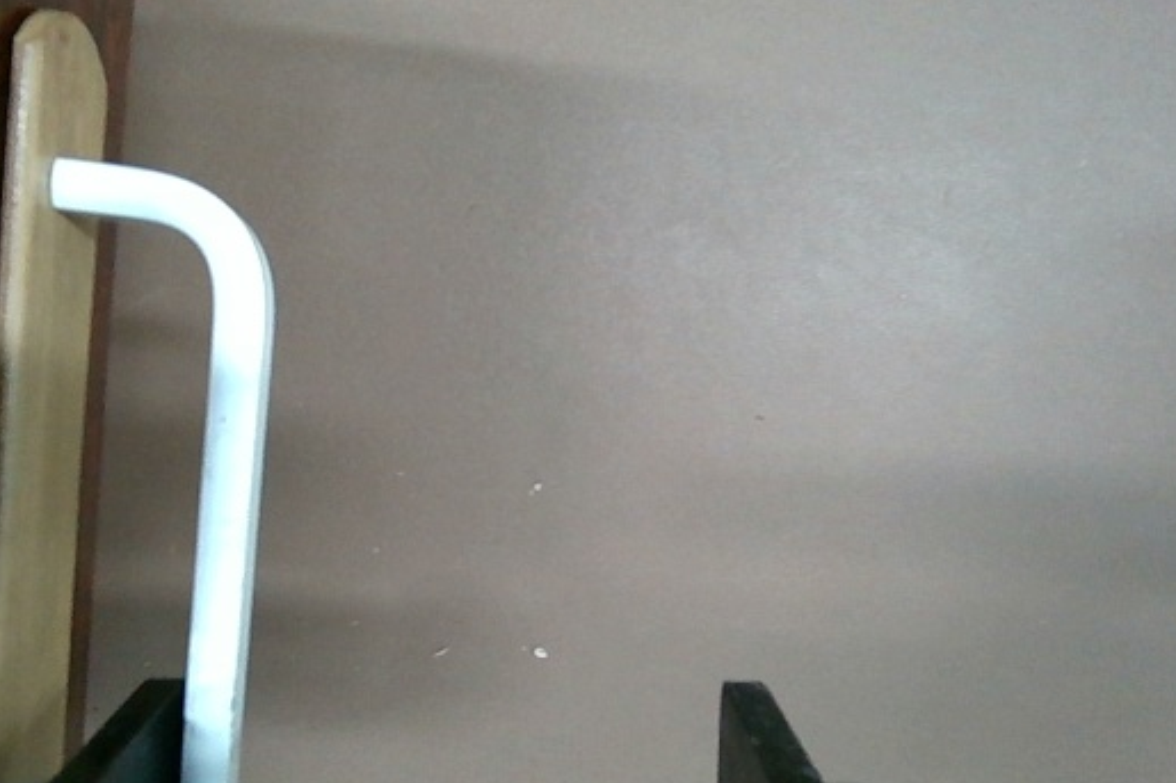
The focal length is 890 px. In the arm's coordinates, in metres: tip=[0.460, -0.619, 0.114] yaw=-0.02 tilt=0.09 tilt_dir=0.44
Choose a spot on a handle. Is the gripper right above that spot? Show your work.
Handle: at (231, 537)
Spot straight below the gripper: (455, 582)
Gap right in the image ≈ -0.032 m
Gap up in the image ≈ 0.046 m
Image right, in the arm's axes = (cos(yaw), sin(yaw)) = (cos(-0.02), sin(-0.02)) = (1.000, -0.020)
Image up, in the arm's axes = (-sin(yaw), cos(yaw)) = (0.020, 1.000)
Move = gap right * image right + gap up * image up = -0.032 * (1.000, -0.020) + 0.046 * (0.020, 1.000) = (-0.031, 0.047) m
New position = tip + move = (0.460, -0.619) + (-0.031, 0.047) = (0.429, -0.572) m
Length of the move = sqrt((-0.031)^2 + 0.047^2) = 0.056 m
Lined up (within 0.02 m)? 0.056 >= 0.02, so no
